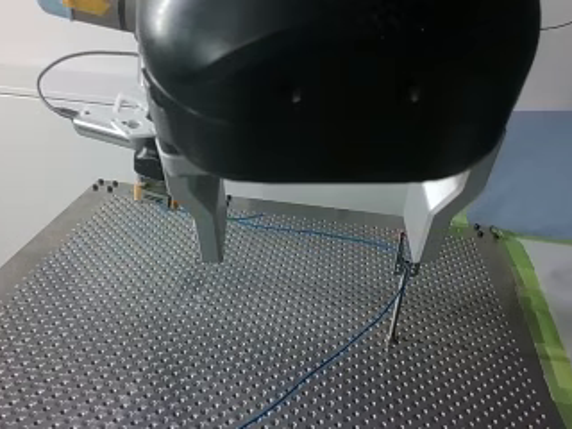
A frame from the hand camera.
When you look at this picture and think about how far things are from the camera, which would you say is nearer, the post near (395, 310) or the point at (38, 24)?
The nearer one is the post near (395, 310).

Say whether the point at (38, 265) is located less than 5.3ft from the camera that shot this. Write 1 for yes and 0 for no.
1

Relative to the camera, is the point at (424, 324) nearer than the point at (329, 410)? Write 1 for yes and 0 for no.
0

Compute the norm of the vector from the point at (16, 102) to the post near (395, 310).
About 4.4ft, straight-line.

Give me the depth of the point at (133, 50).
The camera is 5.7ft from the point at (133, 50).

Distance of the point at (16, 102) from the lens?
The point at (16, 102) sits about 5.2ft away.

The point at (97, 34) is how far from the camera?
I'd estimate 5.6ft.

